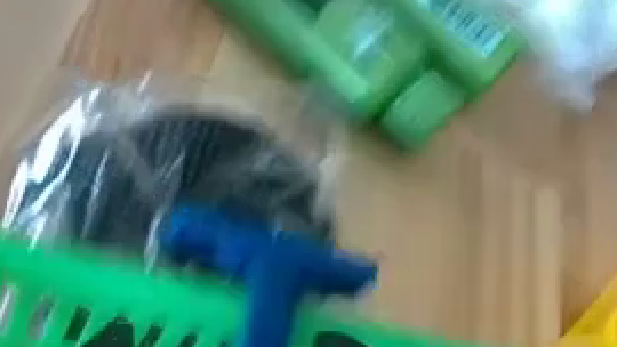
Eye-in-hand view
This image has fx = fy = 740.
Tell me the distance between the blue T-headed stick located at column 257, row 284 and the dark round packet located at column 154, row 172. 0.079 m
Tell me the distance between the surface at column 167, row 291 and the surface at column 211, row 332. 0.015 m
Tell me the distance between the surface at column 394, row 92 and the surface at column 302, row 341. 0.133 m
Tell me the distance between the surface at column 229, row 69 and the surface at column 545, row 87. 0.140 m
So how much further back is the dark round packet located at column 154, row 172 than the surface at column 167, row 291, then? 0.070 m
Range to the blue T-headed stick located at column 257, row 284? 0.134 m
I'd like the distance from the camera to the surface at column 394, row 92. 0.258 m
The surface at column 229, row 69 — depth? 0.253 m
